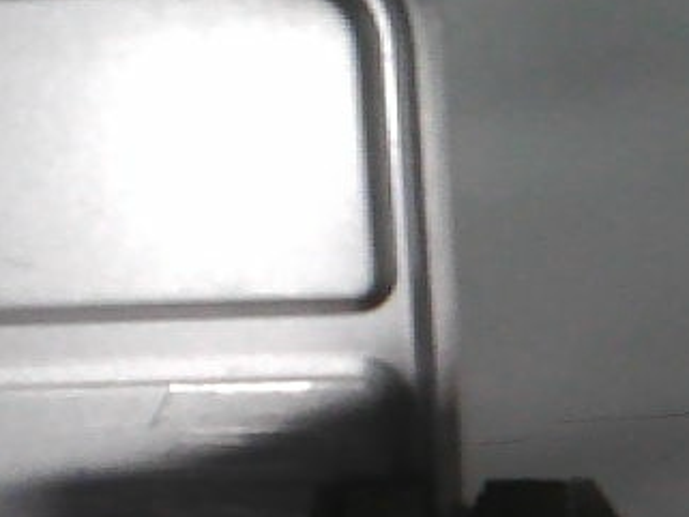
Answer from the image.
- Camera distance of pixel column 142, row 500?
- 0.136 m
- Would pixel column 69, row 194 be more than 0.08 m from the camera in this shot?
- Yes
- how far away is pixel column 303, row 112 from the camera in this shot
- 0.117 m
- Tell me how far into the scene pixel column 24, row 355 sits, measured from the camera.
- 0.135 m
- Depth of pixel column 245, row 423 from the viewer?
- 0.127 m
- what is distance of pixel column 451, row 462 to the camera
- 0.116 m
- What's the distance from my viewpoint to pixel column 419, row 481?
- 0.114 m
